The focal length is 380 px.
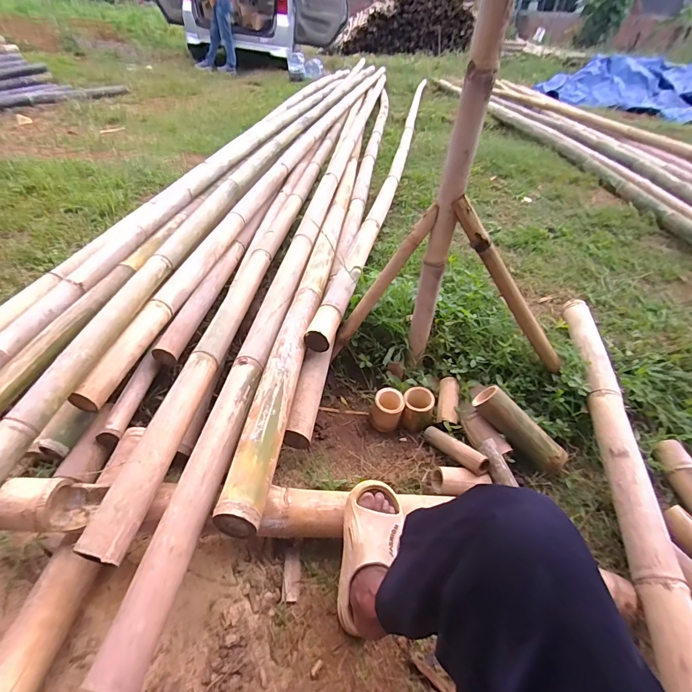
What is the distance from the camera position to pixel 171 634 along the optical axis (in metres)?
0.65

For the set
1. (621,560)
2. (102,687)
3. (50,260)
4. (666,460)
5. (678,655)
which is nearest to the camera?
(102,687)

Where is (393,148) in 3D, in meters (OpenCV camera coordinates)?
(0.299, -1.246, 2.408)

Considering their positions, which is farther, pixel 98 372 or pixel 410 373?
pixel 410 373

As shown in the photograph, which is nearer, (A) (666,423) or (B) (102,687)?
(B) (102,687)

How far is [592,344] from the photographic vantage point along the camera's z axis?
1.10m

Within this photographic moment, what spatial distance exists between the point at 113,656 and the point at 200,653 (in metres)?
0.21

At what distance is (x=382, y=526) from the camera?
0.69m

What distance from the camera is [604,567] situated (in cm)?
76.1

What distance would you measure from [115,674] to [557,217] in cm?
216.1

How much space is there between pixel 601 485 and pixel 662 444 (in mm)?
186

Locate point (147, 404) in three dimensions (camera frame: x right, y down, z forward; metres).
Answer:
(-0.544, 0.160, 1.021)

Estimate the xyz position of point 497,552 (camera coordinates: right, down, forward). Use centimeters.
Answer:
(15.3, 20.9, 37.9)

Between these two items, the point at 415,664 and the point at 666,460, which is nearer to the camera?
the point at 415,664

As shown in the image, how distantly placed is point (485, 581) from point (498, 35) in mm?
832

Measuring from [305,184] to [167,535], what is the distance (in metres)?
1.73

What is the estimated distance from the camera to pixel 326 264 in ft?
4.08

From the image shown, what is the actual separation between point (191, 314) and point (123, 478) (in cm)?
55.9

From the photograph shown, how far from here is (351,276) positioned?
1078mm

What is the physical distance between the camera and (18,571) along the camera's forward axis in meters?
0.69

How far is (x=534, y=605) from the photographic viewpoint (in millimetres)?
355

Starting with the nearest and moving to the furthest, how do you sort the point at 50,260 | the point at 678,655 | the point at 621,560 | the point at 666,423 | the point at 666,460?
the point at 678,655, the point at 621,560, the point at 666,460, the point at 666,423, the point at 50,260

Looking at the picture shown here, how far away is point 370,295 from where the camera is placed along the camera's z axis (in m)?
1.01
